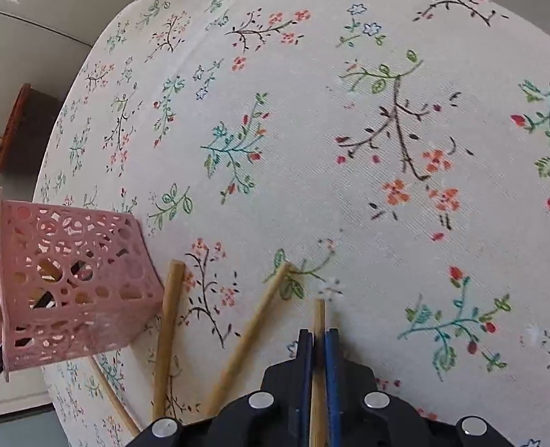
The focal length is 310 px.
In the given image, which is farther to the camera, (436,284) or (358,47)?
(358,47)

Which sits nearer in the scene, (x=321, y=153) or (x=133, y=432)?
(x=321, y=153)

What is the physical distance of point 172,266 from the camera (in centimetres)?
16.4

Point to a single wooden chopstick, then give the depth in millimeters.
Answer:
(318,415), 116 millimeters

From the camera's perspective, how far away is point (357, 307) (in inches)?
4.45

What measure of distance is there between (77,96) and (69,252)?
0.824ft

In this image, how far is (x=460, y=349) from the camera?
9.0cm

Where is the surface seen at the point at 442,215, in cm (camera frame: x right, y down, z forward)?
(6.0, -0.4, 10.0)

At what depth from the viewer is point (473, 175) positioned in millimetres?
95

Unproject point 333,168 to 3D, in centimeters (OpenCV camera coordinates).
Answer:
(2.4, -2.3, 12.5)

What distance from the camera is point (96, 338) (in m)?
0.152

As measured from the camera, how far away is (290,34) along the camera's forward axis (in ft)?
0.482

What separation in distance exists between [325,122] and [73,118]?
11.82 inches

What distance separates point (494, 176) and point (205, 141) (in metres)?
0.142

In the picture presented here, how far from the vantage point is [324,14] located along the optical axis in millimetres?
138

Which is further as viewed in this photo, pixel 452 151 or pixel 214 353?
pixel 214 353

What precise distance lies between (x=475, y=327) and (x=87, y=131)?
0.336 metres

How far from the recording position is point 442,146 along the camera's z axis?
0.102m
